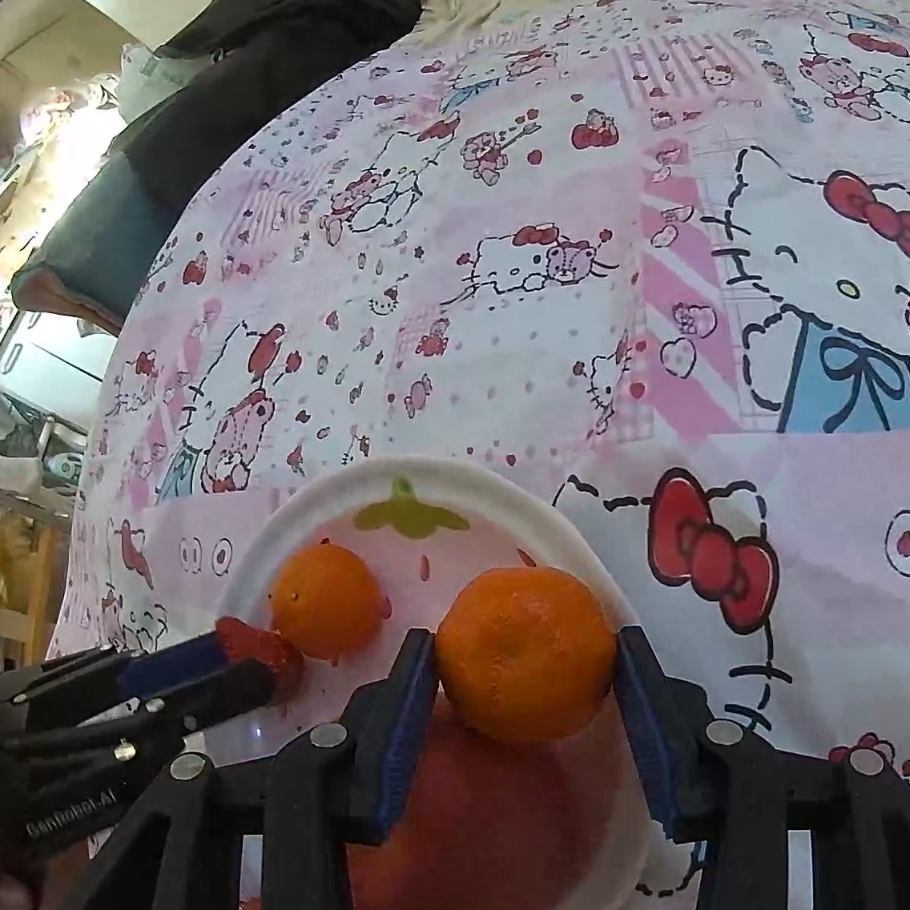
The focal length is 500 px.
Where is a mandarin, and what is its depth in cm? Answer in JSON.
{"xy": [522, 639], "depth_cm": 10.1}
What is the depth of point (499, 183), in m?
0.224
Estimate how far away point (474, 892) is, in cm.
9.1
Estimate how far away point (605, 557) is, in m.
0.145
